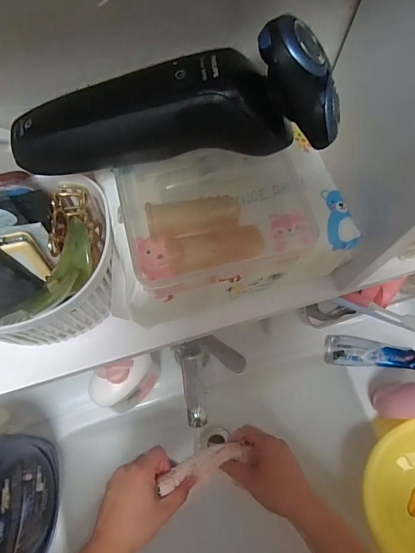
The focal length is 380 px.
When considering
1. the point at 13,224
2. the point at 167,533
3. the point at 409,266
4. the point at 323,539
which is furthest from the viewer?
the point at 167,533

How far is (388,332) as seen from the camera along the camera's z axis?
0.664 metres

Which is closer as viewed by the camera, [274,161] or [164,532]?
[274,161]

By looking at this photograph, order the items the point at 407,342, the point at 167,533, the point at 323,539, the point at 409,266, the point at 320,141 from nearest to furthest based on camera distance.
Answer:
1. the point at 320,141
2. the point at 409,266
3. the point at 323,539
4. the point at 167,533
5. the point at 407,342

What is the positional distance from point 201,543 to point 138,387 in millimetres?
240

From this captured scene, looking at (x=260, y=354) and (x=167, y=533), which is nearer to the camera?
(x=167, y=533)

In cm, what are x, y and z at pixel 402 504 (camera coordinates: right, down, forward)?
(28.4, 33.3, 55.2)

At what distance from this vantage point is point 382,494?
0.558 m

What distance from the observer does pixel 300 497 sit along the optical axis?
465 millimetres

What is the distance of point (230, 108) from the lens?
6.50 inches

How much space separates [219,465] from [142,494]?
0.118 meters

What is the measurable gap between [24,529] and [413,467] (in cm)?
53.1

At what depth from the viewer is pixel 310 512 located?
452mm

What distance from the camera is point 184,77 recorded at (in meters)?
0.163

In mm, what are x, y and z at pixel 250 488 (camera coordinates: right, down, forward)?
(57, 277, 495)

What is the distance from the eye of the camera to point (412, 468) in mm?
558

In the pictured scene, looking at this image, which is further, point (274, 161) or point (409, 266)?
point (409, 266)

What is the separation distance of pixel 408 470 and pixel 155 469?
14.59 inches

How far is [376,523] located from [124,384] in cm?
37.7

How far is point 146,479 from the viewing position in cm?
46.0

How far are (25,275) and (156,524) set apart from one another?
0.362 m

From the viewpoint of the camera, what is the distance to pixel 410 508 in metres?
0.549

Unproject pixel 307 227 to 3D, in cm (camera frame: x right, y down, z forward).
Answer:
(6.0, -2.9, 22.5)
